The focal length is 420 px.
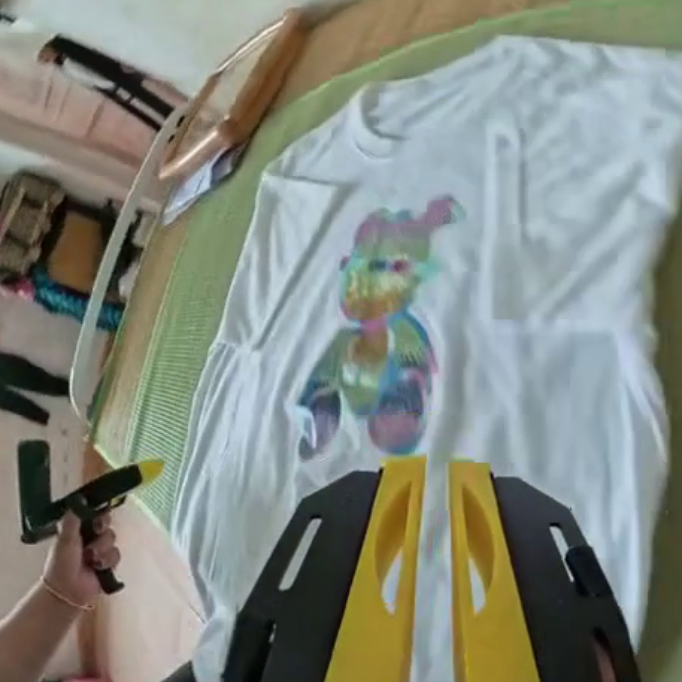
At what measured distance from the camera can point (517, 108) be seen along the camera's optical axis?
348 millimetres

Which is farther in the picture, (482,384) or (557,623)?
(482,384)

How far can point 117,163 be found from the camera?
1.913 metres

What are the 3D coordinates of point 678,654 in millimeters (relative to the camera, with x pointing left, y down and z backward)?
(-174, 153, -126)

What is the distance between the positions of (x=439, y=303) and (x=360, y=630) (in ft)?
0.942

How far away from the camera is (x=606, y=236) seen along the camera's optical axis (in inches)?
9.67

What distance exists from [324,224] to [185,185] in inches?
23.45

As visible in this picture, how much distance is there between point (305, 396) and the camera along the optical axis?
404mm

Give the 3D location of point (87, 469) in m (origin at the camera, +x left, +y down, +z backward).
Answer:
(2.028, 0.837, -2.950)

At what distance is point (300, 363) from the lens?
0.429 meters

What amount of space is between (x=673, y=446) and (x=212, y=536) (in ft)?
1.544

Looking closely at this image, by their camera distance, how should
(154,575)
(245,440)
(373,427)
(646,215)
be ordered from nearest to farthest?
(646,215), (373,427), (245,440), (154,575)

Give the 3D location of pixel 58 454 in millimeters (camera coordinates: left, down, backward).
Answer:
(2154, 667, -2784)

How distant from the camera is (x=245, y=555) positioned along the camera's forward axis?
0.394m

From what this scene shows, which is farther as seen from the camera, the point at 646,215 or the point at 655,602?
the point at 646,215

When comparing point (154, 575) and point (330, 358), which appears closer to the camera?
point (330, 358)

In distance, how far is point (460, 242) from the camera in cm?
33.5

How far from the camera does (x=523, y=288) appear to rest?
27.8cm

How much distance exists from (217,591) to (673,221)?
1.774 ft

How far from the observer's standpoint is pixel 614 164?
260 millimetres

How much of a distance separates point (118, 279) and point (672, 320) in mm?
2623

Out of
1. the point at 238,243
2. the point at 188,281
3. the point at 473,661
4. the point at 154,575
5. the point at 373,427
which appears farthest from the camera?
the point at 154,575

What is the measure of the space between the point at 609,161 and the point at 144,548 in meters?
2.712
